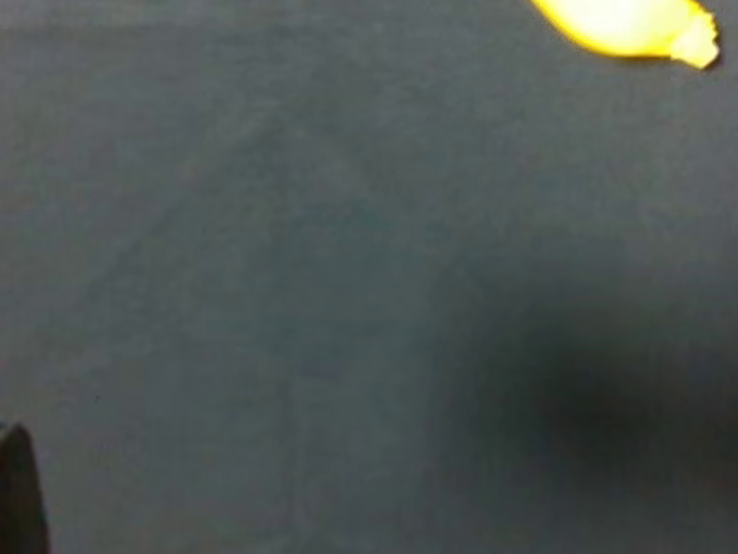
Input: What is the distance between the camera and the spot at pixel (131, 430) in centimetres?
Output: 29.2 cm
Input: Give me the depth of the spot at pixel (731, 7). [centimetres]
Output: 25.8 cm
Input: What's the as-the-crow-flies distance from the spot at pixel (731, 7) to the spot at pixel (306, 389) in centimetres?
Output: 14.9 cm
